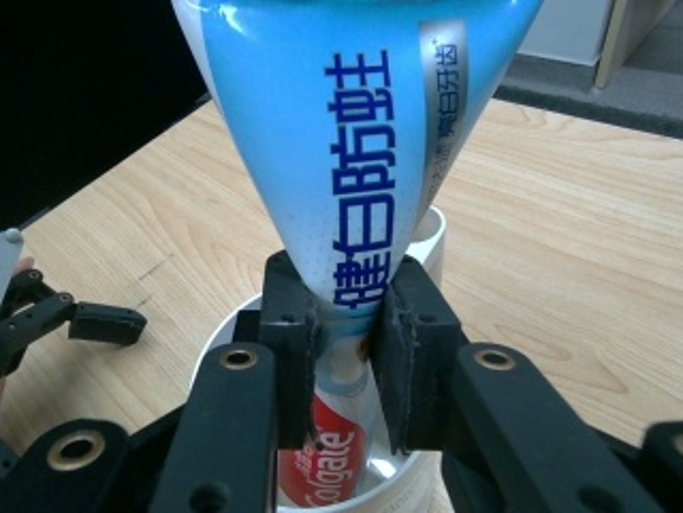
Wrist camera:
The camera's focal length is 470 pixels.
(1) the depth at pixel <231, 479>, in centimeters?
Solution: 4.8 cm.
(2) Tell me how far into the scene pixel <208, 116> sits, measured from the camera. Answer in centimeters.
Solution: 44.5 cm.
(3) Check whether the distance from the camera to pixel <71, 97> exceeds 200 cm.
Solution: No.
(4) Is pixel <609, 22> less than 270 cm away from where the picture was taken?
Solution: Yes.
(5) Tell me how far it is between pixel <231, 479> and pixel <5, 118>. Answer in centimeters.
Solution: 137.4 cm.
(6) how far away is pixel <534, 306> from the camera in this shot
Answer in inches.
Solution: 10.0 in.
